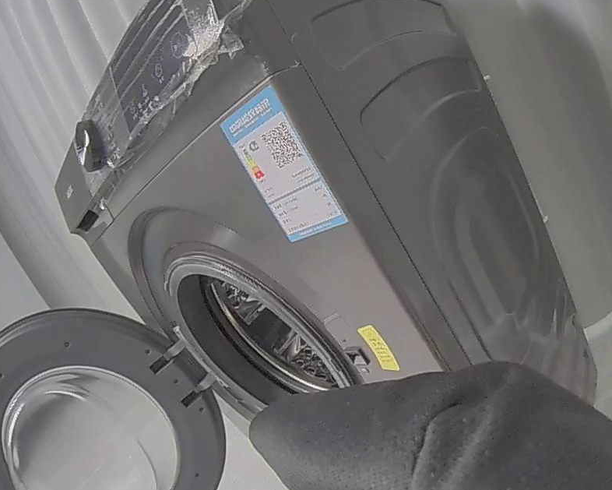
* **front-most of point (167,163), point (308,481):** point (308,481)
* **sensor-to-point (412,185) distance (cm):** 33.6
* **excess range of point (600,357) relative to point (85,173) (cm):** 16.0
* **depth to point (536,236) (cm):** 51.9
* **point (424,66) observed depth (cm):** 40.2
